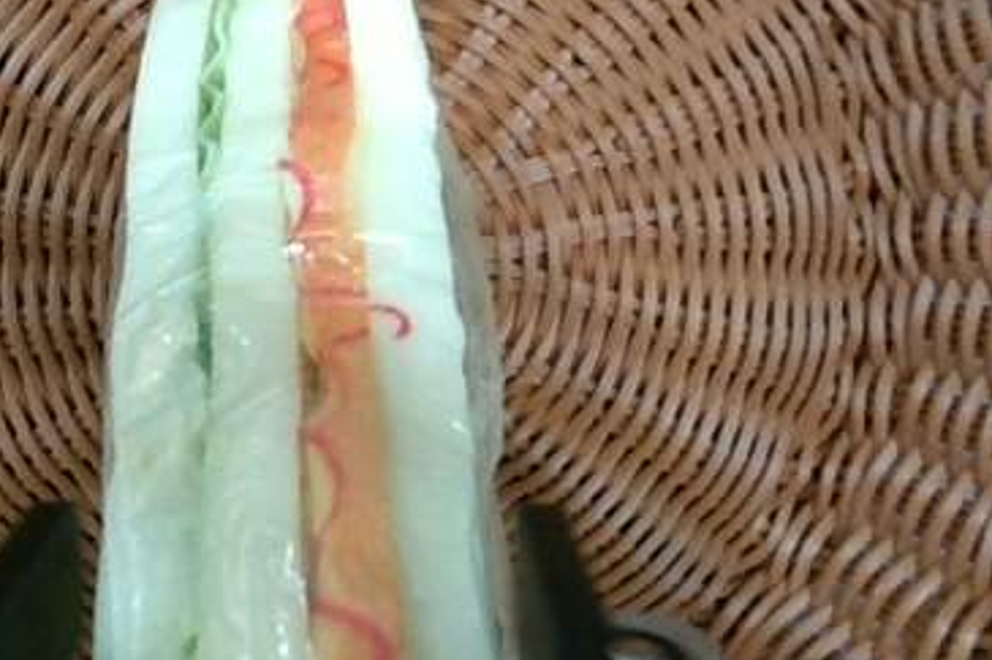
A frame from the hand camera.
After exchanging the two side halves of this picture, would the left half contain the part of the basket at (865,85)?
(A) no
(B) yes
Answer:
B
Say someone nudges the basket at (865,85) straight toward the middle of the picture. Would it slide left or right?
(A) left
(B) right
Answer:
A
